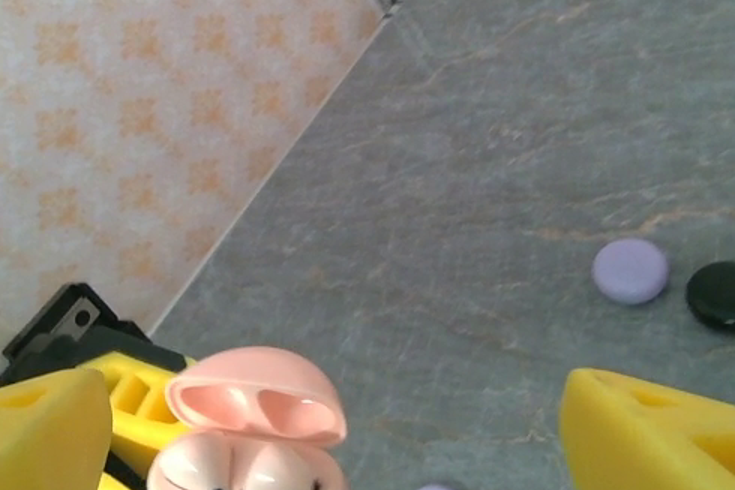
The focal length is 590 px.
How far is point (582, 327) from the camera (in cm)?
42.6
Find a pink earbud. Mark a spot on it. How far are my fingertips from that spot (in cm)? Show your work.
Where the fingertips would meet: pixel (335, 395), depth ~ 9.3 cm
Pink earbud: pixel (282, 483), depth ~ 12.9 cm
Forward = object depth - fingertip depth = 12.9 - 9.3 = 3.6 cm
Right of the fingertips ~ -1.2 cm
Down from the fingertips ~ 3.3 cm
Distance = sqrt(forward**2 + right**2 + down**2) = sqrt(3.6**2 + (-1.2)**2 + 3.3**2) = 5.0 cm
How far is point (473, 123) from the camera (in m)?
0.62
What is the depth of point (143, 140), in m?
0.73
